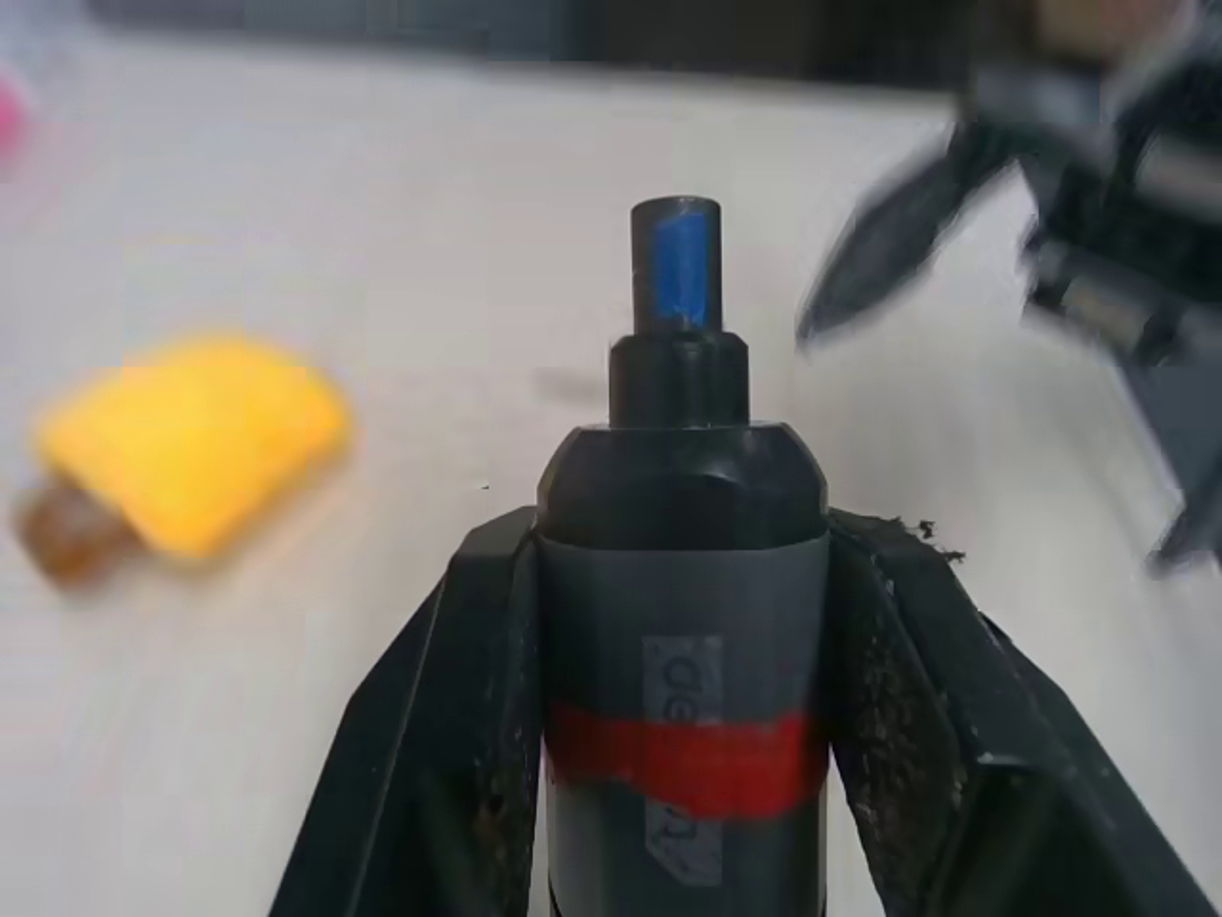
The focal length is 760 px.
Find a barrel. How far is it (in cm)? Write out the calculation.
Location: (682, 575)
Endpoints: (537, 557), (827, 557)
Apparent size = 827 - 537 = 290 px
True size ≈ 3.1 cm
Distance = focal length * true size / apparent size = 760 * 3.1 / 290 = 8.1 cm
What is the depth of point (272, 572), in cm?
27.2
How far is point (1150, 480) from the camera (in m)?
0.321
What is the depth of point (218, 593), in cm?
26.5
